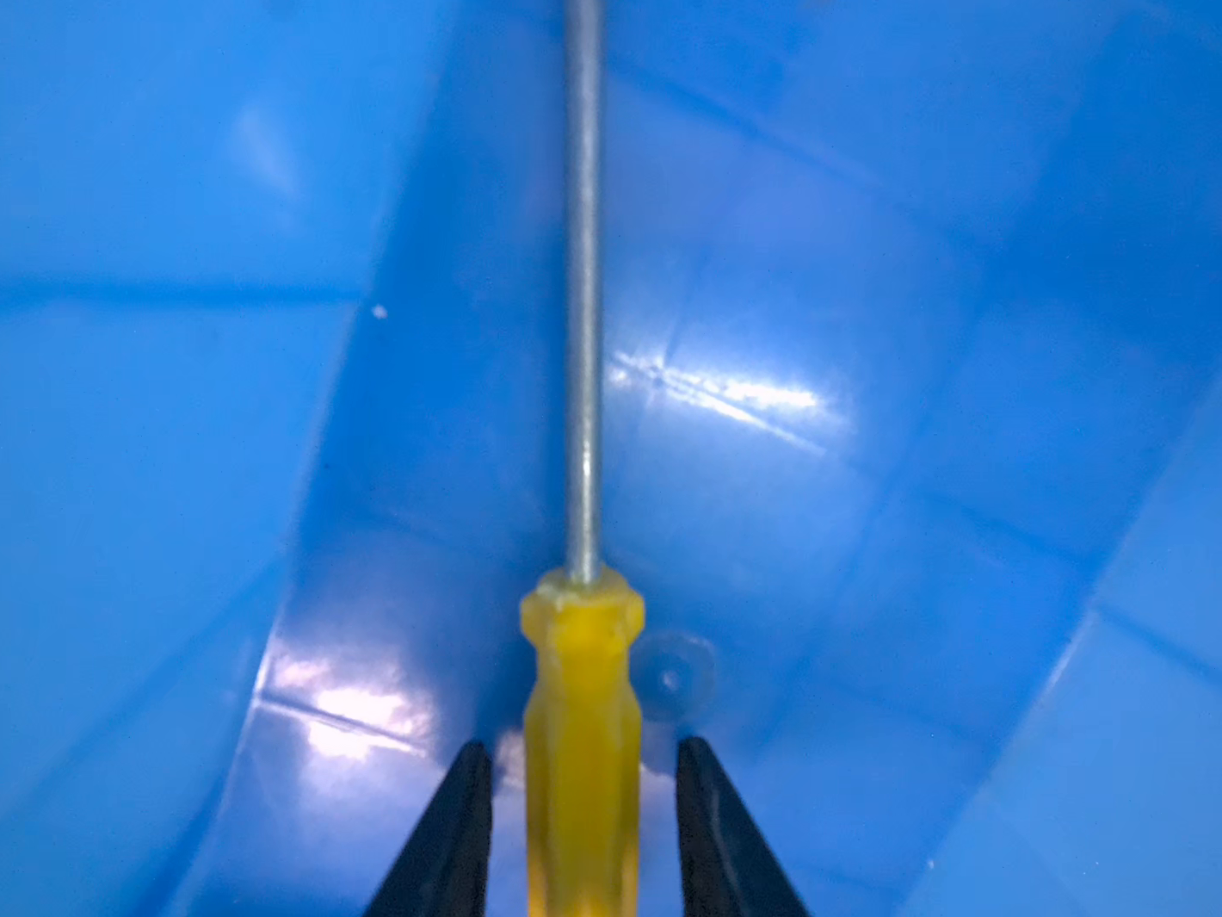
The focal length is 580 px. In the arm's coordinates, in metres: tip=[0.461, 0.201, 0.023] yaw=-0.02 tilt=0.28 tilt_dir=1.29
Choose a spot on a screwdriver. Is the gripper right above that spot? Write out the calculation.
Screwdriver: at (583, 745)
Where the gripper would land: (577, 785)
Error right in the image ≈ -0.001 m
Error up in the image ≈ 0.017 m
Image right, in the arm's axes = (cos(yaw), sin(yaw)) = (cos(-0.02), sin(-0.02)) = (1.000, -0.020)
Image up, in the arm's axes = (-sin(yaw), cos(yaw)) = (0.020, 1.000)
Move = error right × image right + error up × image up = -0.001 × (1.000, -0.020) + 0.017 × (0.020, 1.000) = (-0.001, 0.017) m
Goal = tip + move = (0.461, 0.201) + (-0.001, 0.017) = (0.460, 0.218) m
Length of the move = √((-0.001)² + 0.017²) = 0.017 m
Lined up (within 0.02 m)? 0.017 < 0.02, so yes
